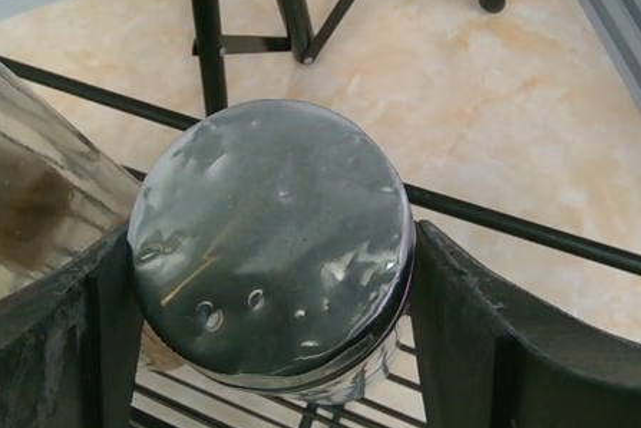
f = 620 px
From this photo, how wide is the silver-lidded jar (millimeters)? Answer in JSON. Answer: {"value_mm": 57}
